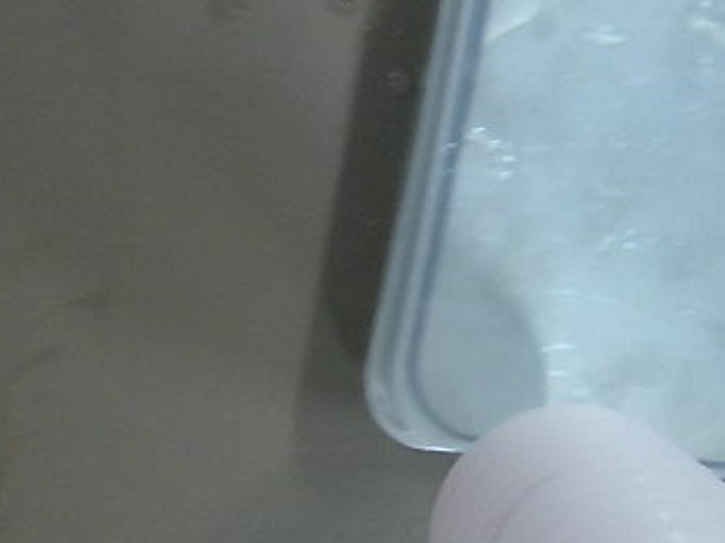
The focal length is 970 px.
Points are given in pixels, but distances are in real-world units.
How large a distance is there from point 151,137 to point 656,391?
0.476 ft

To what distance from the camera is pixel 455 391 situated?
240 millimetres

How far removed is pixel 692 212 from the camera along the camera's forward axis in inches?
9.58

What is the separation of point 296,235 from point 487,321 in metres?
0.059

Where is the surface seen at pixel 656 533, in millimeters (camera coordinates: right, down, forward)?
(44, 39, 148)

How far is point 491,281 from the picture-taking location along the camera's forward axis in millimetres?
236

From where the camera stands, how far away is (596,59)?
23.2cm

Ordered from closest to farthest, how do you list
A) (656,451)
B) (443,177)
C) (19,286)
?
(656,451) < (443,177) < (19,286)

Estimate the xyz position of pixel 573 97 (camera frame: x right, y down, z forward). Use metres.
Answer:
(0.051, -0.042, 0.232)

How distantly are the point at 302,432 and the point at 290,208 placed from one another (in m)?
0.063

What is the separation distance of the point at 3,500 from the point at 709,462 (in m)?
0.185

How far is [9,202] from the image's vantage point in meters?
0.246

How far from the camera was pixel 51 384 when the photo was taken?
25.6cm

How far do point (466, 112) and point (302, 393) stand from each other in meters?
0.093

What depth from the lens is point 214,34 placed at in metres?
0.249

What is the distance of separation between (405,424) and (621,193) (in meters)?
0.078

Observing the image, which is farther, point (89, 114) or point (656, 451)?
point (89, 114)

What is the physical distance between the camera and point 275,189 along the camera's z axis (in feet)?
0.853

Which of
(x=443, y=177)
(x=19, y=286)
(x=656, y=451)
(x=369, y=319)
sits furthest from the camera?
(x=369, y=319)

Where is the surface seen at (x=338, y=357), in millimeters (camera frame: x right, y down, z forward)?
(-7, 24, 272)

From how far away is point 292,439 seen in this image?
273mm

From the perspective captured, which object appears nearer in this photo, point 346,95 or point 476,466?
point 476,466

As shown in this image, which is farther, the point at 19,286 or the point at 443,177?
the point at 19,286
